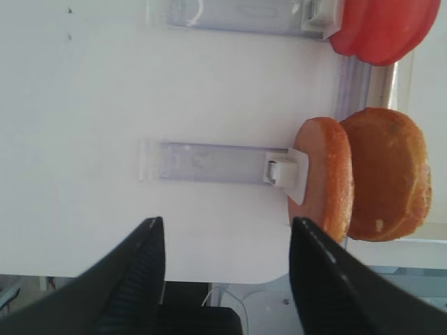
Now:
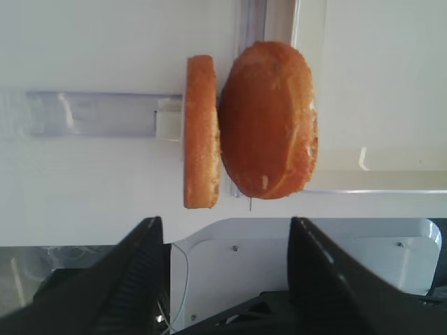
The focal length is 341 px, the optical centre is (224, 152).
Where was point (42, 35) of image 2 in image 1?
[180, 97]
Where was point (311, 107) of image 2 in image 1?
[426, 162]
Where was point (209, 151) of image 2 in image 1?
[347, 195]
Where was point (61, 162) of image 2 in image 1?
[178, 202]
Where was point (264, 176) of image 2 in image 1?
[378, 220]
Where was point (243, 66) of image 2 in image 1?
[351, 127]
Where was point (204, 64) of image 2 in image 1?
[334, 125]
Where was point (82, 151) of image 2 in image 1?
[197, 193]
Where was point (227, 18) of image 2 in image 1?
[327, 88]
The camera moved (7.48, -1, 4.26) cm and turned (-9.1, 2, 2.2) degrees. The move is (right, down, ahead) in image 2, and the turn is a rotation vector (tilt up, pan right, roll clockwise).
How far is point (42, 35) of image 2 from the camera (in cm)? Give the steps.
Same point in image 1: (180, 97)
Lens distortion: small
With the camera's turn undone = (180, 97) rotated by (9.1, -2, -2.2) degrees = (163, 41)
Shift in x = 163 - 42 = 121 px
Pixels from centre = 163 - 224 = -61 px
Depth = (focal length * move right - pixels from centre * move ahead) / shift = (341 * 7.48 - (-61) * 4.26) / 121 = (2550.68 - (-259.86)) / 121 = 2810.54 / 121 = 23.2 cm
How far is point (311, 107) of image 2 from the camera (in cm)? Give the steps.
Same point in image 1: (426, 162)
Lens distortion: small
With the camera's turn undone = (426, 162) rotated by (9.1, -2, -2.2) degrees = (411, 100)
Shift in x = 411 - 311 = 100 px
Pixels from centre = 411 - 224 = 187 px
Depth = (focal length * move right - pixels from centre * move ahead) / shift = (341 * 7.48 - 187 * 4.26) / 100 = (2550.68 - 796.62) / 100 = 1754.06 / 100 = 17.5 cm
